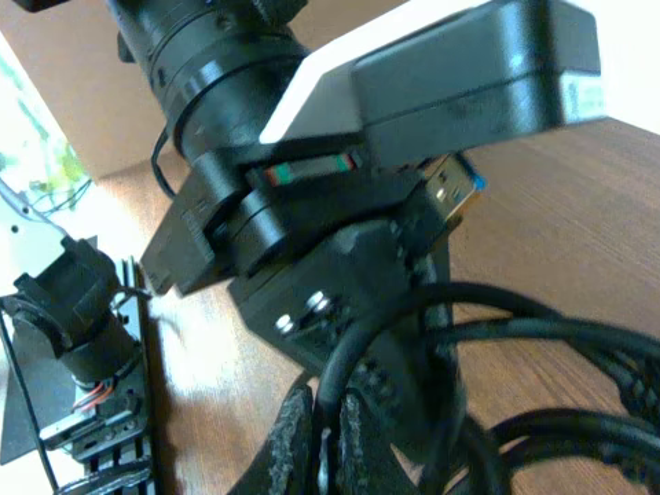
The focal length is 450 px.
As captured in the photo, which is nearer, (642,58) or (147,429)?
(147,429)

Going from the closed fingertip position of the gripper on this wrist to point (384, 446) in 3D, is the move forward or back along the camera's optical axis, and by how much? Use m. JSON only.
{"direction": "back", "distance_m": 0.027}

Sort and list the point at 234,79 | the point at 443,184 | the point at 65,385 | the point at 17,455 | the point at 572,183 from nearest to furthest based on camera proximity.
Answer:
the point at 443,184 → the point at 234,79 → the point at 65,385 → the point at 572,183 → the point at 17,455

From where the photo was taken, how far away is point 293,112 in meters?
0.115

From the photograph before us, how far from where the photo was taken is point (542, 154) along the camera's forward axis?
0.649m

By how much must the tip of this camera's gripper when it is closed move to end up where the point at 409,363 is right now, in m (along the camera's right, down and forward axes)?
(0.023, -0.001, 0.035)

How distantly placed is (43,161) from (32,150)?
0.074 m

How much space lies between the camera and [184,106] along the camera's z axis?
0.143 m

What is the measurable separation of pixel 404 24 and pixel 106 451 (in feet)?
1.418

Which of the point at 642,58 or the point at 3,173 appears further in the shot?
the point at 3,173

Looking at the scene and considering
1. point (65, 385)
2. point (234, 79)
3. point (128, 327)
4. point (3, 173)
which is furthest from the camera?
point (3, 173)

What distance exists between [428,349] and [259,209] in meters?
0.068

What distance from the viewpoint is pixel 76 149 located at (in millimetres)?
849

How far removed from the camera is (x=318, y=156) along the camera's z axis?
5.03 inches

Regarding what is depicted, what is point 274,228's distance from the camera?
10.8 cm

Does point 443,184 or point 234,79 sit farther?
point 234,79

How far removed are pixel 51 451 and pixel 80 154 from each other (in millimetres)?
622

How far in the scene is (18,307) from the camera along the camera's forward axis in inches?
13.95

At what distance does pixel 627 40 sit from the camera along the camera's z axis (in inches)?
24.54

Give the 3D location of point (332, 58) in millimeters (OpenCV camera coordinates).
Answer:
(0, -42, 100)

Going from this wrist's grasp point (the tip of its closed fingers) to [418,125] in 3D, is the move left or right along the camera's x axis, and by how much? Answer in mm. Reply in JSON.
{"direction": "right", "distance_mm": 17}

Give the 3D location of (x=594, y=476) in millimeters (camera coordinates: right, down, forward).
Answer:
(193, 167, 321)

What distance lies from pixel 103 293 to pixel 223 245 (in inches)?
13.01

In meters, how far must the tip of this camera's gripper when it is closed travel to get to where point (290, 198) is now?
0.052

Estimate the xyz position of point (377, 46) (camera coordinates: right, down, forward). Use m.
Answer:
(0.010, -0.041, 0.091)

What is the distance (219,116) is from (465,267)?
41.8 cm

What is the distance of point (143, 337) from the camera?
1.618ft
